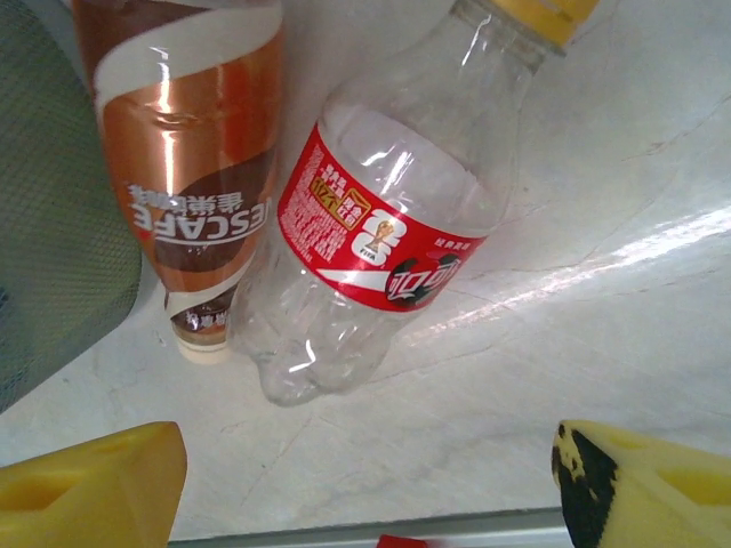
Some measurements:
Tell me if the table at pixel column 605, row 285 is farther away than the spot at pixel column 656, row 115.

Yes

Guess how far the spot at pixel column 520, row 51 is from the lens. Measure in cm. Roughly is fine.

About 10 centimetres

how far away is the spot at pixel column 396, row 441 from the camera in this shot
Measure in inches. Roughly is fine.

About 9 inches

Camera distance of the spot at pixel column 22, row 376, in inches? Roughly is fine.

About 7 inches

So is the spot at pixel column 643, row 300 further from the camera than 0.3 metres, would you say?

No

